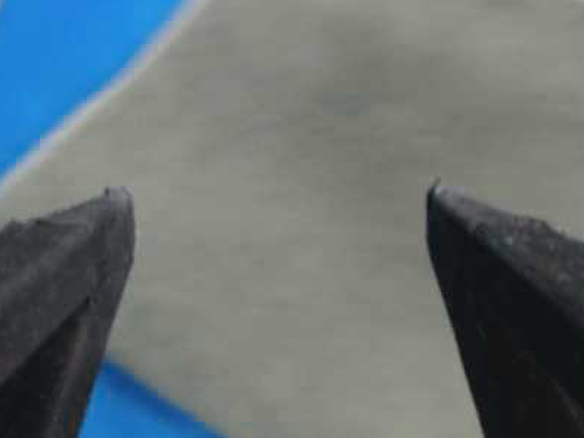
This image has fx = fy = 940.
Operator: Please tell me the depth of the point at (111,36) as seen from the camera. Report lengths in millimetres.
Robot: About 385 mm.
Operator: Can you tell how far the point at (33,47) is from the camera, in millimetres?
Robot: That's 384 mm.
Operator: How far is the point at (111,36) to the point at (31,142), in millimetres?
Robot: 57 mm or so.
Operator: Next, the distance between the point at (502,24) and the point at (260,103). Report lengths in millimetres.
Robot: That's roughly 99 mm.
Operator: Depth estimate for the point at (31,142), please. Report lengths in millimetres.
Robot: About 364 mm.
